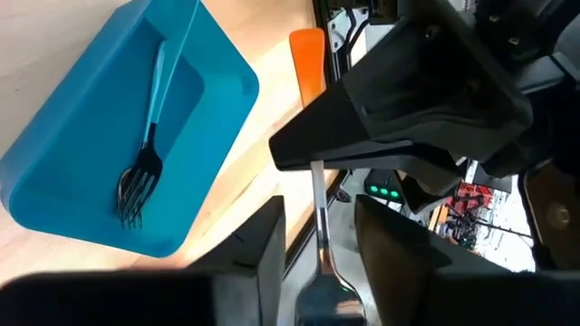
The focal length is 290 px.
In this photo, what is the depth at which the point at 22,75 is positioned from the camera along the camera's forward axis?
0.638 ft

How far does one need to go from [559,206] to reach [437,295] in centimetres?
9.8

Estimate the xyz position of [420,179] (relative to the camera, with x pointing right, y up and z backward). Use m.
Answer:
(0.061, -0.009, -0.134)

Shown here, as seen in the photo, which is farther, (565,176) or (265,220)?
(565,176)

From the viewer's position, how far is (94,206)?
247mm

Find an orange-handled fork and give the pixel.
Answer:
[315,196]

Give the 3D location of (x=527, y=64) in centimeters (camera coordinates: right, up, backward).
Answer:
(7.5, 3.0, -9.1)

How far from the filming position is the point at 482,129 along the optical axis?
92 mm

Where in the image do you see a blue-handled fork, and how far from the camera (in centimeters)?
(145,167), 26.2 centimeters

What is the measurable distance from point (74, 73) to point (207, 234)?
0.228m

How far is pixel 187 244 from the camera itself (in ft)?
1.121

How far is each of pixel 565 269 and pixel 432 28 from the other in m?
0.105

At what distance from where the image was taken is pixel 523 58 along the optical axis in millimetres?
92

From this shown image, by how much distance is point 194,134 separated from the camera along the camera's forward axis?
11.85 inches

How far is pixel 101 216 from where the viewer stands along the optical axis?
0.250 metres

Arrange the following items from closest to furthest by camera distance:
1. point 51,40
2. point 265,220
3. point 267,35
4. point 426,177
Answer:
point 265,220 < point 426,177 < point 51,40 < point 267,35

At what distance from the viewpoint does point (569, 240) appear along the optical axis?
0.110 meters

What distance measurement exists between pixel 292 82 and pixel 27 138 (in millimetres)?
335

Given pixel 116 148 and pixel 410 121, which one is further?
pixel 116 148

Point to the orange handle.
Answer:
[306, 50]
